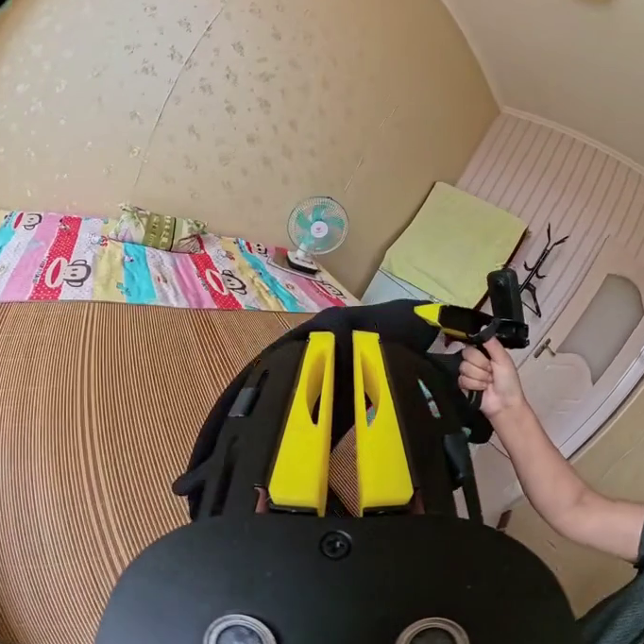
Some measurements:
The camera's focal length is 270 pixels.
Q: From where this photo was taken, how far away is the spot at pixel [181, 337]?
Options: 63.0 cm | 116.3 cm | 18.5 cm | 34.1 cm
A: 63.0 cm
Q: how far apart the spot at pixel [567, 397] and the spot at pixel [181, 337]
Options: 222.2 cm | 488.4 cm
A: 222.2 cm
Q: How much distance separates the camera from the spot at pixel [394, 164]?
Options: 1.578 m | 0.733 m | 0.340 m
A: 1.578 m
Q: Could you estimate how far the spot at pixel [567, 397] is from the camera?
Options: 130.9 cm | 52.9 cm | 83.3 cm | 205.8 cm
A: 130.9 cm
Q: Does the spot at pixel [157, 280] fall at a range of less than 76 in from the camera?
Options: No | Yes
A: Yes
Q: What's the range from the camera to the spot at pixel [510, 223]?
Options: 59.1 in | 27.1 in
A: 59.1 in
